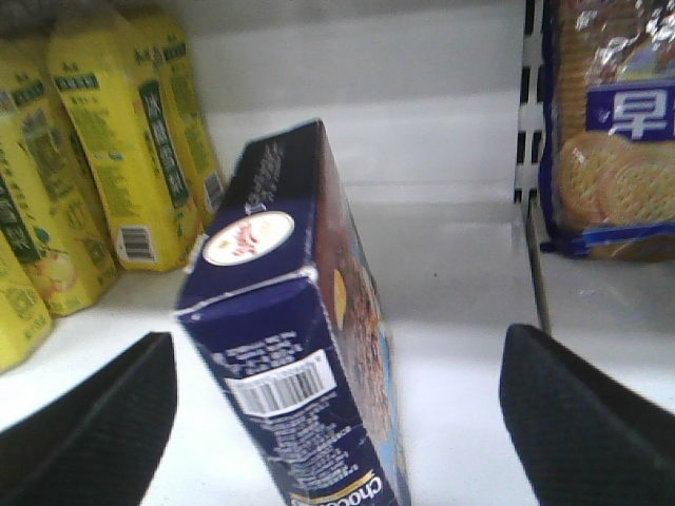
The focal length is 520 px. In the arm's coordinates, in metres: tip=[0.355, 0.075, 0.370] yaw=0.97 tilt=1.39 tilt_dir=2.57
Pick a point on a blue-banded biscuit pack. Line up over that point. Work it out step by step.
Blue-banded biscuit pack: at (612, 127)
Going straight down, the gripper lands: below the image
Error right in the image ≈ 0.158 m
Error up in the image ≈ 0.208 m
Image right, in the arm's axes = (cos(yaw), sin(yaw)) = (cos(0.97), sin(0.97)) = (0.565, 0.825)
Image up, in the arm's axes = (-sin(yaw), cos(yaw)) = (-0.825, 0.565)
Move = error right × image right + error up × image up = 0.158 × (0.565, 0.825) + 0.208 × (-0.825, 0.565) = (-0.082, 0.248) m
Target = tip + move = (0.355, 0.075) + (-0.082, 0.248) = (0.273, 0.323) m
Length of the move = √((-0.082)² + 0.248²) = 0.261 m
Lined up already (within 0.02 m)? 0.261 ≥ 0.02, so no
